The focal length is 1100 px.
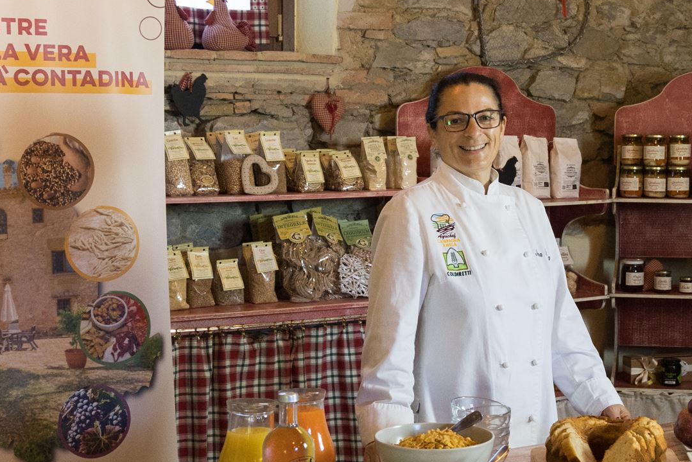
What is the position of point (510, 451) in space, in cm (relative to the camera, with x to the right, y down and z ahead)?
(37, 49, 243)

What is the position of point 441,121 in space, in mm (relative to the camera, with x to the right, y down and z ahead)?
(232, -265, 2652)

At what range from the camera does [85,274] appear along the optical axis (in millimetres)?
3411

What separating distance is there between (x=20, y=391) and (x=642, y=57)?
343cm

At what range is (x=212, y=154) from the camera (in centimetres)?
428

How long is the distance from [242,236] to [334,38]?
36.9 inches

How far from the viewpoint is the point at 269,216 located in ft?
14.9

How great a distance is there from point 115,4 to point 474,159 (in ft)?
4.42

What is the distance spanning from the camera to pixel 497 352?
8.66ft

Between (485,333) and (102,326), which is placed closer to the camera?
(485,333)

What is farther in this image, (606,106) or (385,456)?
(606,106)

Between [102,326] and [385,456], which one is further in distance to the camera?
[102,326]

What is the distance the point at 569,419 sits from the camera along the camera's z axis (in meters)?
2.31

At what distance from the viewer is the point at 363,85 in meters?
4.80

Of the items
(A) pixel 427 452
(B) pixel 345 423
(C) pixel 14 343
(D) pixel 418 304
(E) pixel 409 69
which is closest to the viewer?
(A) pixel 427 452

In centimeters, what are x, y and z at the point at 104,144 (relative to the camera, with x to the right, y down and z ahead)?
(-73, -26, 342)

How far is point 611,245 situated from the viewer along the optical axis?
5.28m

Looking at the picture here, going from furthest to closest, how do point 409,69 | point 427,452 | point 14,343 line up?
point 409,69, point 14,343, point 427,452

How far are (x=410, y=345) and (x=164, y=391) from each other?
1.27m

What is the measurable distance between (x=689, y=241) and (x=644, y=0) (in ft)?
4.00

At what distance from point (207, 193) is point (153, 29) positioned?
35.9 inches

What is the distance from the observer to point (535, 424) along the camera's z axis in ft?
8.92

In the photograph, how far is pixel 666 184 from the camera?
4.93m
